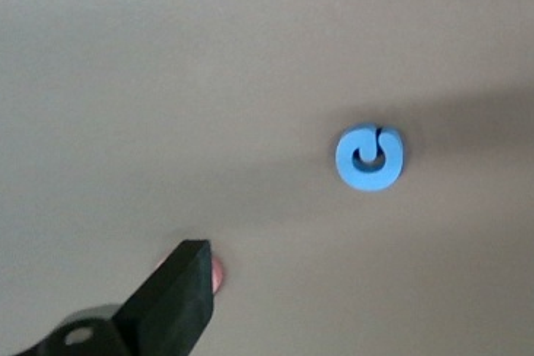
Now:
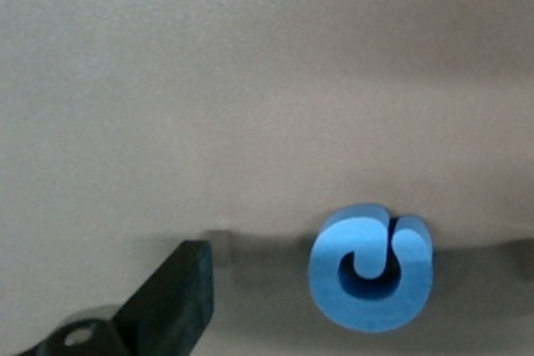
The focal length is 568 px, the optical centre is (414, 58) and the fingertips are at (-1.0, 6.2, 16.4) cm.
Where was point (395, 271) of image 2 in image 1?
[382, 156]
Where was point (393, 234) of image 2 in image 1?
[378, 135]
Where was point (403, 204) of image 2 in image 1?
[391, 118]
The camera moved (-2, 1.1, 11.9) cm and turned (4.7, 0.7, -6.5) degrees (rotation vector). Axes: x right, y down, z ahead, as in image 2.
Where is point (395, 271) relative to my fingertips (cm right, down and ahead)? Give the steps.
Same point in image 1: (382, 156)
Lens distortion: small
Without the rotation = (382, 156) rotated by (-4.7, -0.7, 6.5) degrees = (361, 200)
Shift in y = 200 - 271 = -71 px
Pixels from centre = 200 - 58 = 142 px
Depth = (focal length * move down - pixels from centre * move ahead) / shift = (568 * 1.1 - 142 * 11.9) / (-71) = (624.8 - 1689.8) / (-71) = -1065 / (-71) = 15.0 cm
Right of the camera = (x - centre x) * depth / focal length = (395 - 414) * 15.0 / 568 = -0.5 cm
Down from the camera = (y - centre y) * depth / focal length = (271 - 58) * 15.0 / 568 = 5.6 cm
From the fingertips = (right, down, depth) - fingertips = (-0.5, 5.6, 15.0) - (-1.0, 6.2, 16.4) = (0.5, -0.6, -1.4) cm
If I closed now, would that point be between the fingertips? yes
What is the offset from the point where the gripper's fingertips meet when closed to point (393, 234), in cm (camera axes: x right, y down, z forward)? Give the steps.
Same point in image 1: (378, 135)
Lens distortion: small
Without the rotation = (378, 135) rotated by (-4.7, -0.7, 6.5) degrees = (359, 178)
Shift in y = 178 - 234 = -56 px
Pixels from centre = 178 - 58 = 120 px
Depth = (focal length * move down - pixels from centre * move ahead) / shift = (568 * 1.1 - 120 * 11.9) / (-56) = (624.8 - 1428) / (-56) = -803.2 / (-56) = 14.3 cm
Right of the camera = (x - centre x) * depth / focal length = (393 - 414) * 14.3 / 568 = -0.5 cm
Down from the camera = (y - centre y) * depth / focal length = (234 - 58) * 14.3 / 568 = 4.4 cm
From the fingertips = (right, down, depth) - fingertips = (-0.5, 4.4, 14.3) - (-1.0, 6.2, 16.4) = (0.5, -1.8, -2.1) cm
If I closed now, would that point be between the fingertips? no
